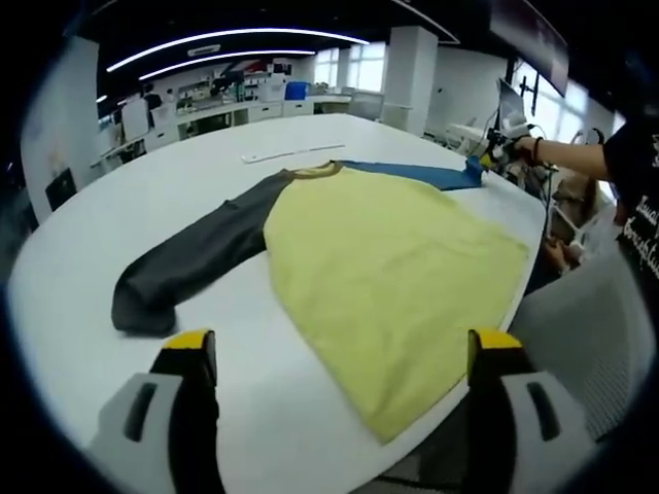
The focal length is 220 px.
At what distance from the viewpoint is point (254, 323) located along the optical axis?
18.1 cm

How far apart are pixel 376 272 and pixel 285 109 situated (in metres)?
2.487

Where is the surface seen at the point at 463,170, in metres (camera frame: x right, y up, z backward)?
(0.350, 0.205, -0.510)

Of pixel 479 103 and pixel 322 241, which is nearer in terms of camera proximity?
pixel 322 241

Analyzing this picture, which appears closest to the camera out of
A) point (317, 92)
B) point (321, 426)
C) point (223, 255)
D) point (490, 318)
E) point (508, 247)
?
point (321, 426)

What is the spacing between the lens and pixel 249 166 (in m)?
0.460

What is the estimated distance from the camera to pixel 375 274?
0.230 m

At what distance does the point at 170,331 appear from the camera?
0.505 ft

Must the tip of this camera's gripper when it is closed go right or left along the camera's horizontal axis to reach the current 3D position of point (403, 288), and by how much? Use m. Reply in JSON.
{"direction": "right", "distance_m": 0.070}

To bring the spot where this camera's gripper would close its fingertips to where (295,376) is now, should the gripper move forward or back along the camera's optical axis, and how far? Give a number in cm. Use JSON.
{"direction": "forward", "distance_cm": 2.2}

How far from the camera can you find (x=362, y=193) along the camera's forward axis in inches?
14.20

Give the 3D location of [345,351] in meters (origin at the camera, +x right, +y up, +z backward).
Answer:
(0.006, -0.090, -0.165)

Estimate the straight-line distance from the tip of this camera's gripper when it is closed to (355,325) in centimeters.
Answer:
6.6

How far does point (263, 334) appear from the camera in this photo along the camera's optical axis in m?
0.173

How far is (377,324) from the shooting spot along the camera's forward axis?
18.5 centimetres

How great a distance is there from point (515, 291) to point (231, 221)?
0.408 meters

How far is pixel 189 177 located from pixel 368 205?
1.403 ft

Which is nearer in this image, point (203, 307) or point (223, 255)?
point (203, 307)

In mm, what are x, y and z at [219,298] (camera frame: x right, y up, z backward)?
(-124, -58, -196)

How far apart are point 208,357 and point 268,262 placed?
169 mm

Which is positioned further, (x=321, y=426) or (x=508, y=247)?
(x=508, y=247)

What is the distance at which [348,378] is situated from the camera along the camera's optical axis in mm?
146

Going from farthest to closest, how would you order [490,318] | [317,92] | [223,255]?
[317,92] → [223,255] → [490,318]

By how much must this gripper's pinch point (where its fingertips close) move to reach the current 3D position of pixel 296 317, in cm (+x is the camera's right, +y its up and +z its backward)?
(-3.7, -1.7, -6.4)

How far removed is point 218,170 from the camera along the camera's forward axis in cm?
44.6

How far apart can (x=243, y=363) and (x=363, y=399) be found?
102 mm

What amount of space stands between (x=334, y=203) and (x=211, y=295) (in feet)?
0.726
